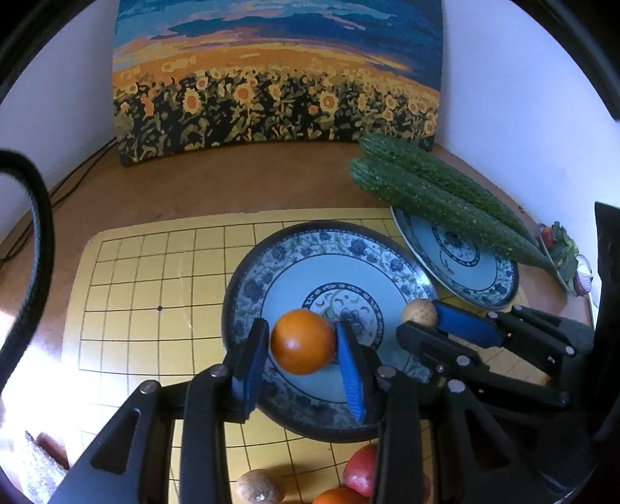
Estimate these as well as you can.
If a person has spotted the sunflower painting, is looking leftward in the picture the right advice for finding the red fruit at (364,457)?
no
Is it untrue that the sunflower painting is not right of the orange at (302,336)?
no
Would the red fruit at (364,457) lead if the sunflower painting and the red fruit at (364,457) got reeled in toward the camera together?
yes
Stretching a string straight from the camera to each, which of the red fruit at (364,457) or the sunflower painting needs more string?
the sunflower painting
